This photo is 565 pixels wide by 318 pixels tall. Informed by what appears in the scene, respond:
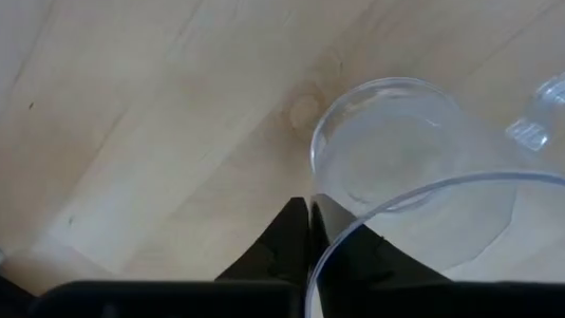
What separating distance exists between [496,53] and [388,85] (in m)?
0.039

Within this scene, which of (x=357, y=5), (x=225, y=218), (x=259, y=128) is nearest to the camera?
(x=357, y=5)

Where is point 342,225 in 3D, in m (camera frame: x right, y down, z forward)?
(0.014, 0.016, 0.081)

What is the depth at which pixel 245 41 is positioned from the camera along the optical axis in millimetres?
132

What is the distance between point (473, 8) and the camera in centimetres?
12.1

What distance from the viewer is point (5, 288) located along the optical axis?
0.651ft

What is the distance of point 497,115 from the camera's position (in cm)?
13.7

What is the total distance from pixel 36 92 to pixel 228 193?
0.099 metres

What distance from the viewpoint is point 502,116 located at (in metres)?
0.137

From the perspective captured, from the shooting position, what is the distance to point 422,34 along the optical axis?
12.5 centimetres

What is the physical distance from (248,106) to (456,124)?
85mm

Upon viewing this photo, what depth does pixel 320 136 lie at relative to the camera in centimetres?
14.7

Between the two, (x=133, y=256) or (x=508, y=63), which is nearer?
(x=508, y=63)

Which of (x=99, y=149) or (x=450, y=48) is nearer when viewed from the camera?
(x=450, y=48)

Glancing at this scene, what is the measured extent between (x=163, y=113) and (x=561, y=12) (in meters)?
0.154

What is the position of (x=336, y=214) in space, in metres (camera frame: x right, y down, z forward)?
(0.014, 0.014, 0.087)

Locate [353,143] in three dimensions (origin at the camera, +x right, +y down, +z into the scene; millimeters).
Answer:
(30, -7, 146)

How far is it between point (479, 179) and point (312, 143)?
74 mm

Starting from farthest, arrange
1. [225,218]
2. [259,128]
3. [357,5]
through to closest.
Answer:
[225,218] → [259,128] → [357,5]

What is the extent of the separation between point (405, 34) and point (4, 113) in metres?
0.182

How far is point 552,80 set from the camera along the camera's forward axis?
12.9cm

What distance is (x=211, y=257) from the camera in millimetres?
184

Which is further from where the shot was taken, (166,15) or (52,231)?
(52,231)
